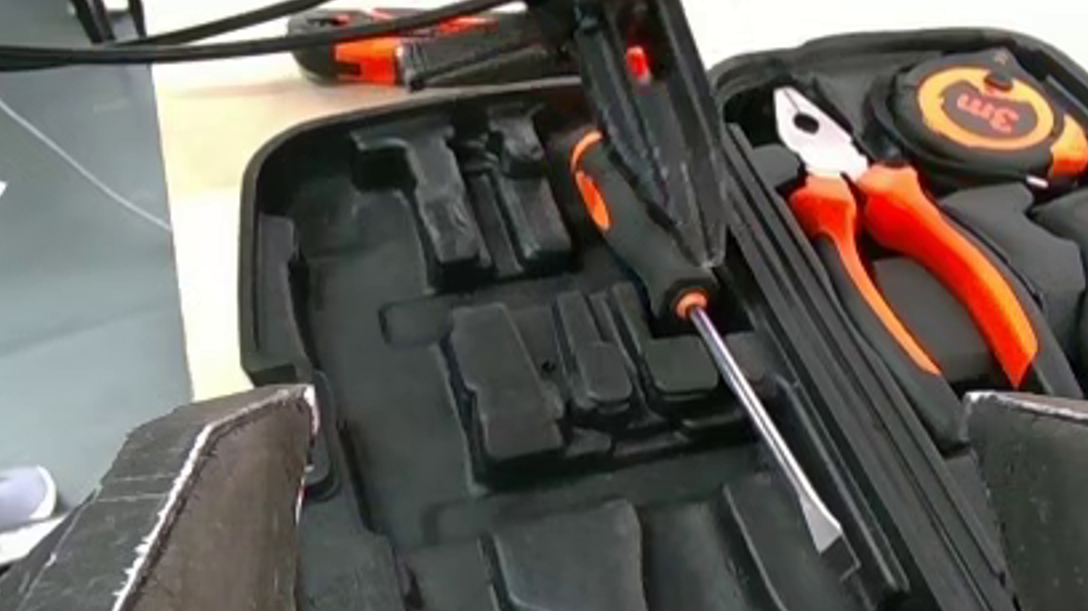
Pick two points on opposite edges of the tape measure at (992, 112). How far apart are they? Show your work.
Real size ≈ 5.8 cm
Endpoints: (891, 108), (1066, 116)
Size in the image = √((1066 - 891)² + (116 - 108)²) = 175 px
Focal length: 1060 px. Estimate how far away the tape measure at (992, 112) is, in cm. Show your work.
Depth = focal length × real size / size in the image = 1060 × 5.8 / 175 = 35.1 cm
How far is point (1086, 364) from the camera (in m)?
0.285
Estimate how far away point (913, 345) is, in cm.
28.1
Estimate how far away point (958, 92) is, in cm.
35.1
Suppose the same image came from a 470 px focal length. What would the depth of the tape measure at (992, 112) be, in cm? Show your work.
Depth = focal length × real size / size in the image = 470 × 5.8 / 175 = 15.6 cm
